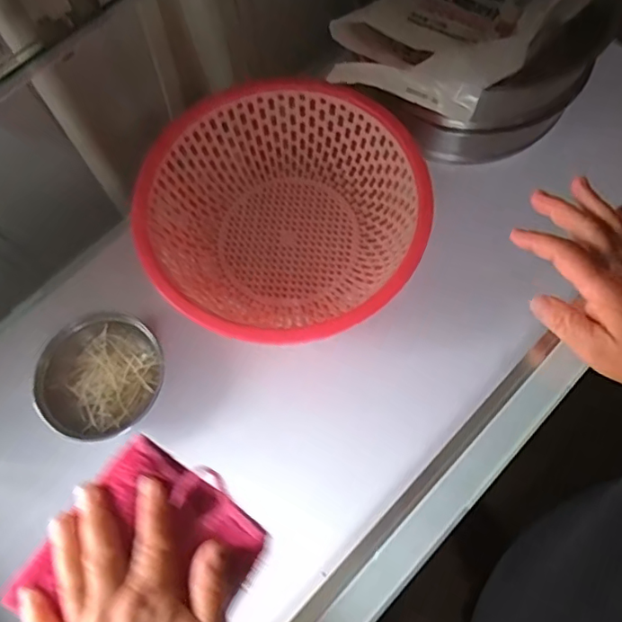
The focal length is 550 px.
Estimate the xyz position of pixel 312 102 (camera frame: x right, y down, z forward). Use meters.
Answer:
(0.002, -0.265, 0.695)

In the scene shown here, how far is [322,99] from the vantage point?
68.7 centimetres

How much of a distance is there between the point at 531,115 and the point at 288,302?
392mm

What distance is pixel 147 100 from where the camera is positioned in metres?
0.78

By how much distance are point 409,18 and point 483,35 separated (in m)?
0.08

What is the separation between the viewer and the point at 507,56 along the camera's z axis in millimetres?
599

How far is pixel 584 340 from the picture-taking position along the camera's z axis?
35.4cm

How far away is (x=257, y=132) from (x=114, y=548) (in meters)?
0.56

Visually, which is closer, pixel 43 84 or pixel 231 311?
pixel 43 84

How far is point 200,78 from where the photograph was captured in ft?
2.85

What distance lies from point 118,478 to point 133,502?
1.9cm

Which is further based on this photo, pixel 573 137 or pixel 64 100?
pixel 573 137

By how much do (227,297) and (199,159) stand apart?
18.4 centimetres

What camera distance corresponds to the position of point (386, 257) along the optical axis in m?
0.70

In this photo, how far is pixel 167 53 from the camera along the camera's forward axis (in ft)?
2.68

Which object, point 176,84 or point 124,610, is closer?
point 124,610

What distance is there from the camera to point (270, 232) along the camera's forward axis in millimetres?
739

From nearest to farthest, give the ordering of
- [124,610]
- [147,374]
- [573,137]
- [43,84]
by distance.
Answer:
1. [124,610]
2. [43,84]
3. [147,374]
4. [573,137]

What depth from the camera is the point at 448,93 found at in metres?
0.58

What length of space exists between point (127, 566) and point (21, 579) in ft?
0.23

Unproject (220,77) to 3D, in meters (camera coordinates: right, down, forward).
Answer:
(-0.138, -0.357, 0.835)

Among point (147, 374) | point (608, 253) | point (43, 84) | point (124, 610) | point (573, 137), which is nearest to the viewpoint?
point (124, 610)

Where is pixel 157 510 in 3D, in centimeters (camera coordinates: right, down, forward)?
(-9.6, 12.5, 34.0)
